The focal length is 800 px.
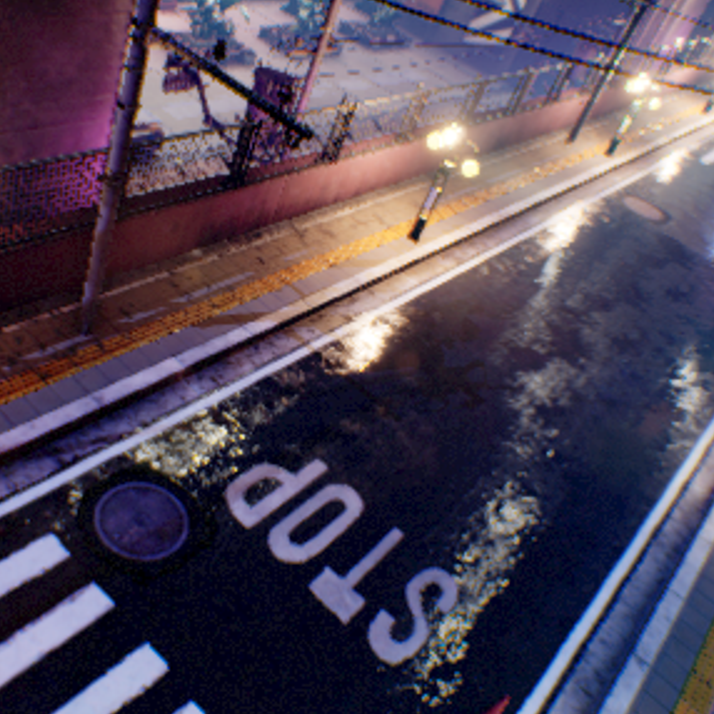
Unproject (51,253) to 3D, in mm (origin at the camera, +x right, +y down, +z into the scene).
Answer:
(-4011, -1365, 10008)

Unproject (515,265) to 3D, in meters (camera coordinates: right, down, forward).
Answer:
(3.17, -1.92, 16.70)

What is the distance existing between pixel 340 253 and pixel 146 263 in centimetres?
379

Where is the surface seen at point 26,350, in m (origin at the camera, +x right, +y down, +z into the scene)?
(-4.19, -0.09, 9.70)

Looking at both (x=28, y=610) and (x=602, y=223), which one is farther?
(x=602, y=223)

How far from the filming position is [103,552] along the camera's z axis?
27.2ft

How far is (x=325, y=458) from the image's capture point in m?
10.5

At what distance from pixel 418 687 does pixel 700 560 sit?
16.1 feet

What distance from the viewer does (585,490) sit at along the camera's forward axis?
1197 centimetres

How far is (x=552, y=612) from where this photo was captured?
9986mm

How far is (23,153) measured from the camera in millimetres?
10730

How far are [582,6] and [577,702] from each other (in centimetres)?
5049

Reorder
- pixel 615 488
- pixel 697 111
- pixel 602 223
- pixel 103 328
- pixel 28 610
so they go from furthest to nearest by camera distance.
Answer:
pixel 697 111
pixel 602 223
pixel 615 488
pixel 103 328
pixel 28 610

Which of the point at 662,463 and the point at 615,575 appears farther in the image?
the point at 662,463

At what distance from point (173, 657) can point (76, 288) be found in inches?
213

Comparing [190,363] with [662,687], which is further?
[190,363]

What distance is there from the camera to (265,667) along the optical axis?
8.05 m

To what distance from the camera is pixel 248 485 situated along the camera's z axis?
970cm

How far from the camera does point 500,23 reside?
151ft

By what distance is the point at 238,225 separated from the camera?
13.2 m

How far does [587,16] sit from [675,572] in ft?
163

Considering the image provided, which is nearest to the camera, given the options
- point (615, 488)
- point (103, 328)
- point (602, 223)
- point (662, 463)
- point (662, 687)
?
point (662, 687)

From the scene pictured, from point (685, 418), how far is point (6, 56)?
1217cm
